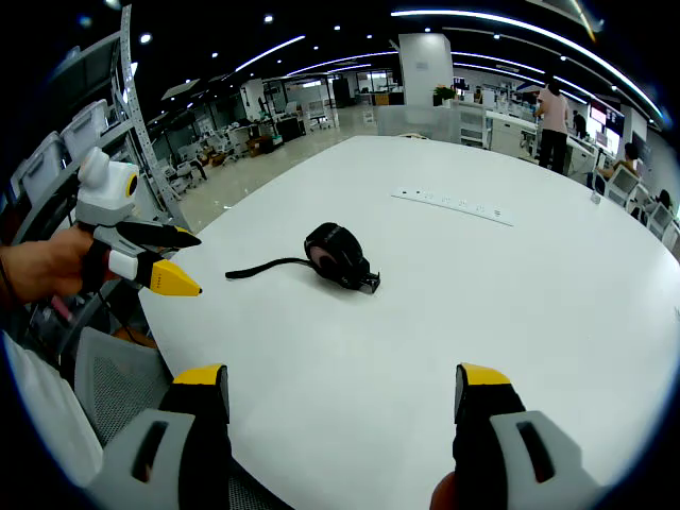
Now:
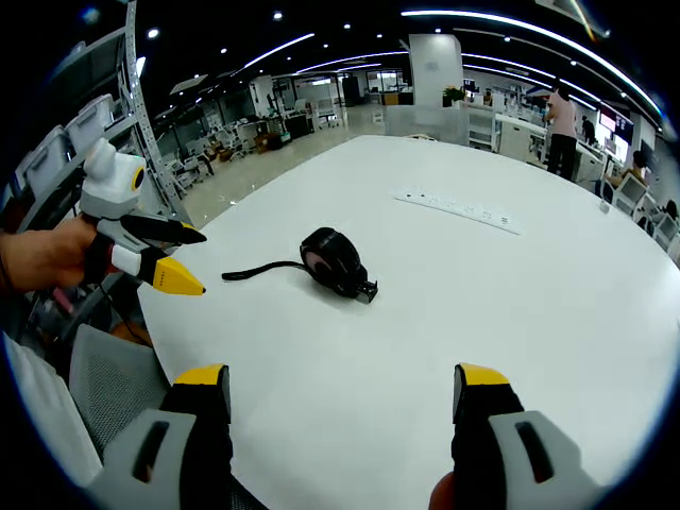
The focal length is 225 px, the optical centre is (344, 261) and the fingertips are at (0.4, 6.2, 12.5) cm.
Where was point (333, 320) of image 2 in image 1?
[335, 315]
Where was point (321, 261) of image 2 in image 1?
[326, 255]
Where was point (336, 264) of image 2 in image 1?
[340, 256]
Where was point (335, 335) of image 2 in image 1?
[337, 331]
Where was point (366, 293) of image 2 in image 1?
[369, 284]
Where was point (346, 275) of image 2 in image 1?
[351, 267]
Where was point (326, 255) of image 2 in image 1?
[331, 249]
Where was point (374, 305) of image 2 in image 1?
[377, 296]
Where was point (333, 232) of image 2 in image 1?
[336, 226]
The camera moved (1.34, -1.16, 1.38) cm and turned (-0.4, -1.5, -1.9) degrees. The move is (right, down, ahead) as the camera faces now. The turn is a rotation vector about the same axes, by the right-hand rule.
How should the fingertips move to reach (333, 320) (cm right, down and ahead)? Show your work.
Same point in image 1: (335, 315)
Lens distortion: small
Without the rotation = (335, 315) rotated by (0.4, 1.5, 1.9) degrees = (339, 313)
Parallax in y = 313 − 320 = -7 px, too small to triangulate
Depth by eye ≈ 29.3 cm
Right of the camera = (x − centre x) × depth / focal length = (333 − 344) × 29.3 / 225 = -1.4 cm
Down from the camera = (y − centre y) × depth / focal length = (320 − 261) × 29.3 / 225 = 7.7 cm
Offset = (right, down, depth) − fingertips = (-1.4, 7.7, 29.3) − (0.4, 6.2, 12.5) = (-1.8, 1.5, 16.8) cm
Between the fingers? no
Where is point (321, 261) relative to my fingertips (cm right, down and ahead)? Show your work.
Same point in image 1: (326, 255)
Lens distortion: small
Without the rotation = (326, 255) rotated by (0.4, 1.5, 1.9) degrees = (332, 253)
Parallax in x = 332 − 321 = 11 px
Pixels from centre = 332 − 344 = -12 px
Depth = (focal length × move right − pixels from centre × move ahead) / parallax = (225 × 1.34 − (-12) × 1.38) / 11 = (301.5 − (-16.56)) / 11 = 318.06 / 11 = 28.9 cm
Right of the camera = (x − centre x) × depth / focal length = (321 − 344) × 28.9 / 225 = -3.0 cm
Down from the camera = (y − centre y) × depth / focal length = (261 − 261) × 28.9 / 225 = 0.0 cm
Offset = (right, down, depth) − fingertips = (-3.0, 0.0, 28.9) − (0.4, 6.2, 12.5) = (-3.4, -6.2, 16.4) cm
Between the fingers? no
